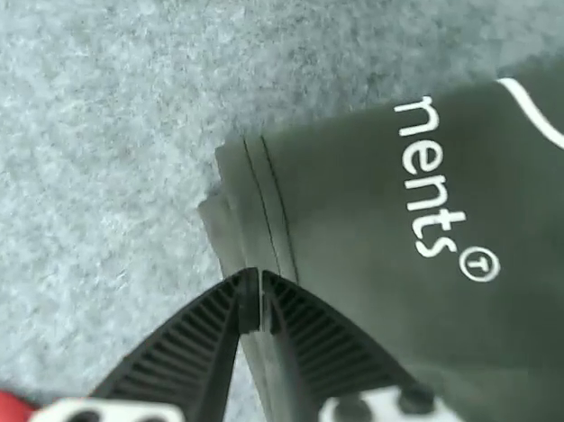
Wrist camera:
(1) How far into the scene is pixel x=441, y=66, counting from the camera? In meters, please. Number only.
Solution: 0.147
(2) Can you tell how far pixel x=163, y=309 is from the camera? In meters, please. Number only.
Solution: 0.172
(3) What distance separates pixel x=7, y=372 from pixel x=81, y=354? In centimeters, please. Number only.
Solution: 4.0
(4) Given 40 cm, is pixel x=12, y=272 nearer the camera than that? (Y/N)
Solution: Y
